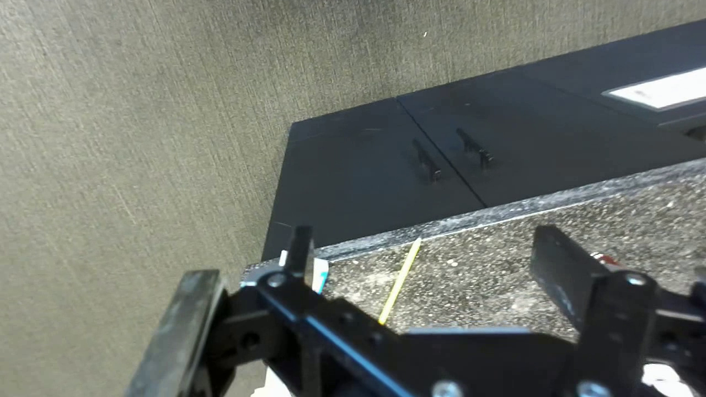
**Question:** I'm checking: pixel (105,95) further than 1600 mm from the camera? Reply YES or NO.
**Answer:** NO

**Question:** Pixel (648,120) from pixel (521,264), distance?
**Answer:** Straight line: 348 mm.

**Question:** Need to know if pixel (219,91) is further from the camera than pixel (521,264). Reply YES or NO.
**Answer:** YES

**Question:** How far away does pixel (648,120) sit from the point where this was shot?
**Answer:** Depth: 629 mm.

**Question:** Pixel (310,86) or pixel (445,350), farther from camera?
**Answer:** Probably pixel (310,86).

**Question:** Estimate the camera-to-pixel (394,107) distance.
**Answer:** Roughly 1075 mm.

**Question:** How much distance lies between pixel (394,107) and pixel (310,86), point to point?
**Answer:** Around 282 mm, point to point.

